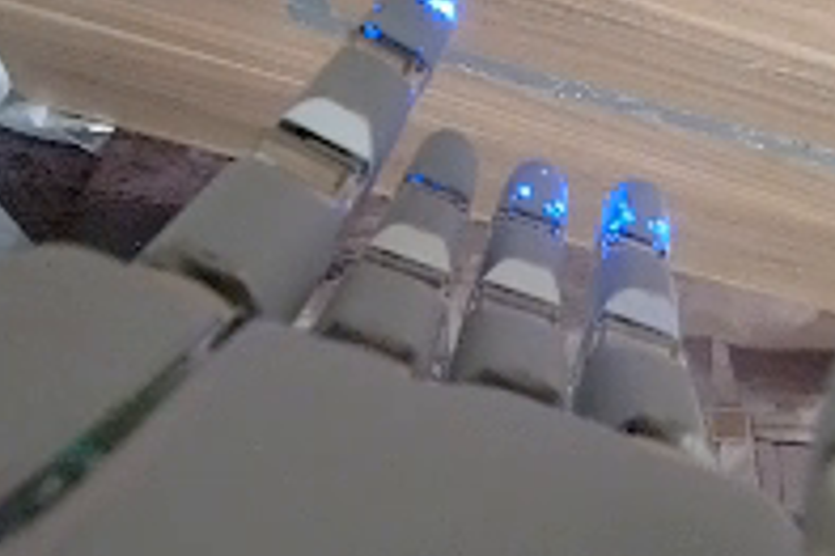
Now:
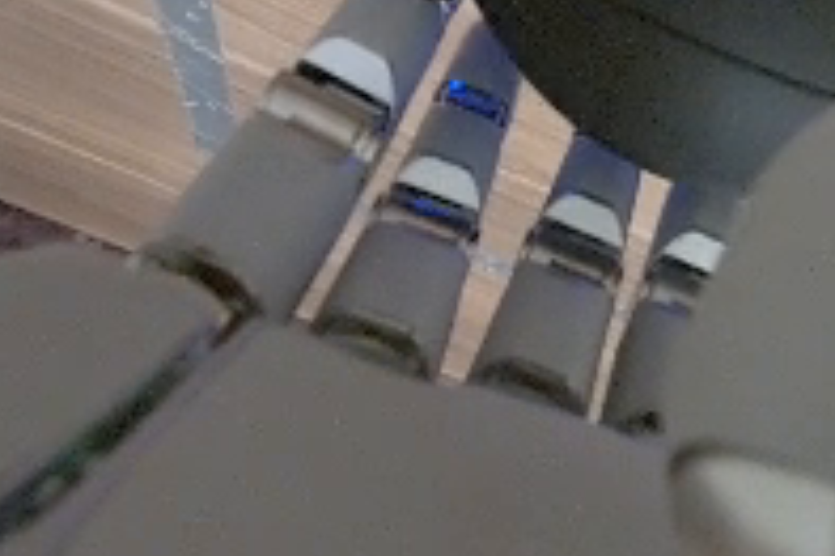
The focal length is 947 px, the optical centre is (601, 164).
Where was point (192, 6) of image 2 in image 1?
out of view
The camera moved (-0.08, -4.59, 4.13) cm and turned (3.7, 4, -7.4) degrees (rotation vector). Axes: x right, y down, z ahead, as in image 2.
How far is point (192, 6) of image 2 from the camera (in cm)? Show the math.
Same point in image 1: out of view, so can't triangulate
Depth by eye ≈ 27.1 cm
